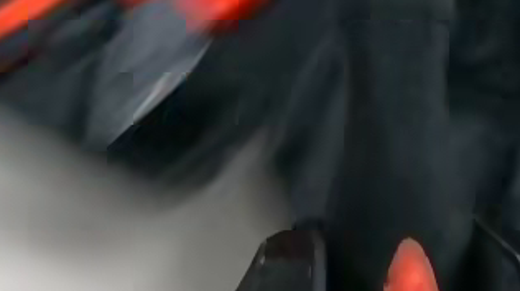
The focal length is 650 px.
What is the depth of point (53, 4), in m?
0.184
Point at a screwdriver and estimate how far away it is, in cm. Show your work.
Position in the image: (397, 288)
Edge pixels: (334, 189), (464, 188)
Span in pixels = √((464 − 334)² + (189 − 188)²) = 130 px
Real span ≈ 1.7 cm
Distance = focal length × real span ÷ span in pixels = 650 × 1.7 ÷ 130 = 8.5 cm
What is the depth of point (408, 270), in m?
0.078
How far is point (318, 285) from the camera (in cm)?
7.2
